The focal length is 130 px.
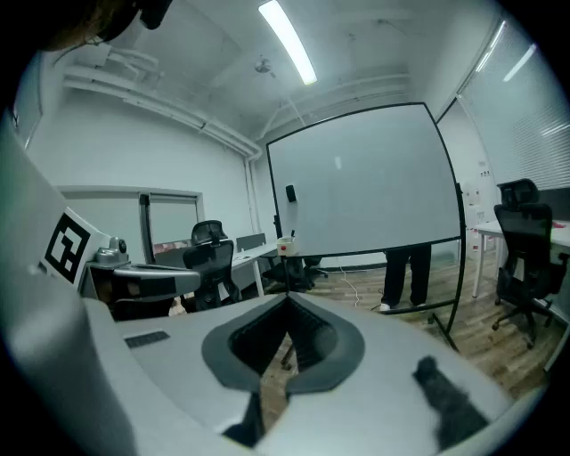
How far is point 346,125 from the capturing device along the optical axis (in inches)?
27.55

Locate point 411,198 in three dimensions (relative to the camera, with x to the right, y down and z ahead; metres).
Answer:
(0.694, -0.173, 0.594)

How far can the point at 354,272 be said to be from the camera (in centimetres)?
234.8

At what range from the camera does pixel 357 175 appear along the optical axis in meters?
0.71

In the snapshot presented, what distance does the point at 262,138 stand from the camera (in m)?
2.80

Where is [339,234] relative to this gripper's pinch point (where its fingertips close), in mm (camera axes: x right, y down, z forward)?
(323, -17, 687)

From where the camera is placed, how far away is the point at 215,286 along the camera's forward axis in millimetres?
1085

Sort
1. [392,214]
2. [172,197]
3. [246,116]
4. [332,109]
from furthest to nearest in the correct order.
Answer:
1. [246,116]
2. [332,109]
3. [172,197]
4. [392,214]

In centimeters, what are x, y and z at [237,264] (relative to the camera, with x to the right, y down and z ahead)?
(-58.8, 42.0, 147.7)

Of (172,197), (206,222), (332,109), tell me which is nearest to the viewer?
(206,222)

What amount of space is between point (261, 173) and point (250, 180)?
0.29m

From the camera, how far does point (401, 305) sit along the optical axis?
3.686 ft

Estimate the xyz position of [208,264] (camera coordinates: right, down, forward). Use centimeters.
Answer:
(-70.8, 32.4, 108.0)

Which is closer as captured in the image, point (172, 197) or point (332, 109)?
point (172, 197)

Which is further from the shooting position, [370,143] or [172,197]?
[172,197]

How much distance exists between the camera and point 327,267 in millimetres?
2644

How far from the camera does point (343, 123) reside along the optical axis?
70.4 cm

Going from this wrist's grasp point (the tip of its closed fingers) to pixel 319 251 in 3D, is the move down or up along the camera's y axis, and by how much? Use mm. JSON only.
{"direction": "down", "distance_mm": 96}

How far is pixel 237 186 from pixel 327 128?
2.30 meters

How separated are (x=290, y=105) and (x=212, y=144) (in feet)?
5.77

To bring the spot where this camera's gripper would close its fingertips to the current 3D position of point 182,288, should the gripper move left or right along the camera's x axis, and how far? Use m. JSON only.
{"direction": "left", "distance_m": 0.120}

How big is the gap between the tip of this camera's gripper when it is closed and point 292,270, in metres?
1.64

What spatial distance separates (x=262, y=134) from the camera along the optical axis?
2563 millimetres

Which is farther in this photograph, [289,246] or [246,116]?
[246,116]

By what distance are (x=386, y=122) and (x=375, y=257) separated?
2273 mm

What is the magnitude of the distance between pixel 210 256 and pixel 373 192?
132.6 centimetres

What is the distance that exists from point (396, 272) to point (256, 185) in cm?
296.6
